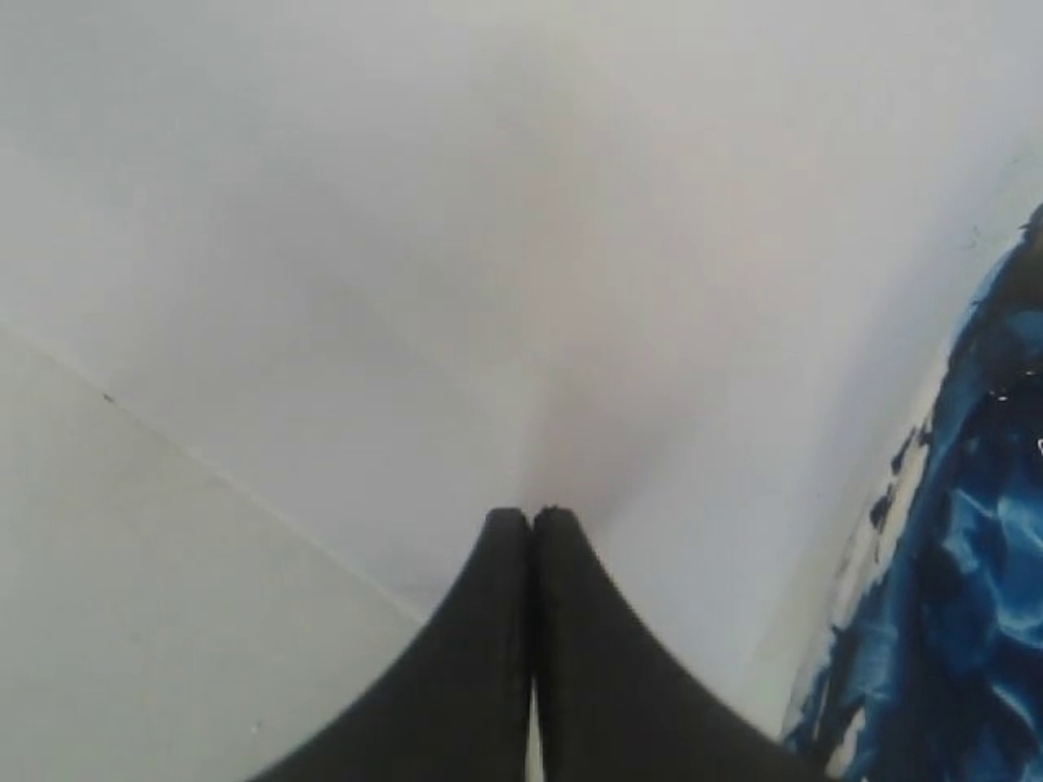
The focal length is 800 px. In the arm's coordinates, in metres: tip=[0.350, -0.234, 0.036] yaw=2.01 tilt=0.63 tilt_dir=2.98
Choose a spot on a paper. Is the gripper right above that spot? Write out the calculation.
Paper: pixel (488, 245)
Where the gripper would land: (499, 560)
Offset right in the image ≈ -0.003 m
Offset up in the image ≈ 0.053 m
Image right, in the arm's axes = (cos(yaw), sin(yaw)) = (cos(2.01), sin(2.01)) = (-0.425, 0.905)
Image up, in the arm's axes = (-sin(yaw), cos(yaw)) = (-0.905, -0.425)
Move = offset right · image right + offset up · image up = -0.003 · (-0.425, 0.905) + 0.053 · (-0.905, -0.425) = (-0.047, -0.025) m
Target = tip + move = (0.350, -0.234) + (-0.047, -0.025) = (0.303, -0.259) m
Distance to move = √((-0.047)² + (-0.025)²) = 0.053 m
Lined up (within 0.02 m)? 0.053 ≥ 0.02, so no
